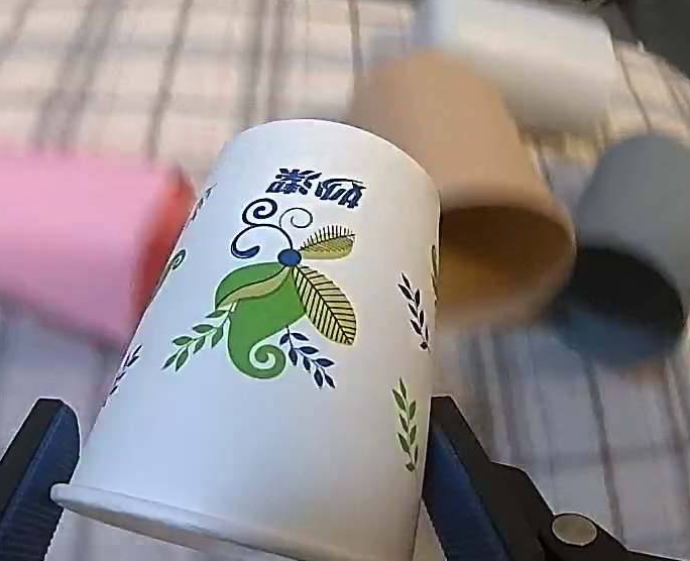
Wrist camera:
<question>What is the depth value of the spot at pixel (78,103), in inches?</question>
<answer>Approximately 11.1 in.</answer>
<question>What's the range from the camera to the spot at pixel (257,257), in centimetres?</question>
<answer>Roughly 9.6 cm from the viewpoint.</answer>
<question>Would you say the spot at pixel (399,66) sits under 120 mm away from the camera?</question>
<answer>no</answer>
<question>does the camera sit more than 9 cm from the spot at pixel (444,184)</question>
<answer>yes</answer>
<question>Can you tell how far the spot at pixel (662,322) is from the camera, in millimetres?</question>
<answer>Depth: 252 mm.</answer>
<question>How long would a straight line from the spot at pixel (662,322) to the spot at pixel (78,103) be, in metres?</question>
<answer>0.298 m or so.</answer>
